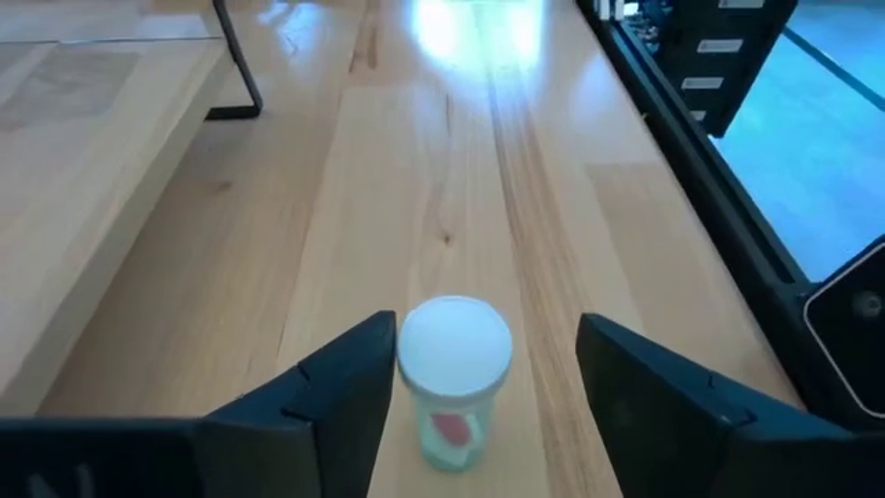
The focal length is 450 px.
| sideways alignment to the white-capped greenish medicine bottle | left 8 millimeters |
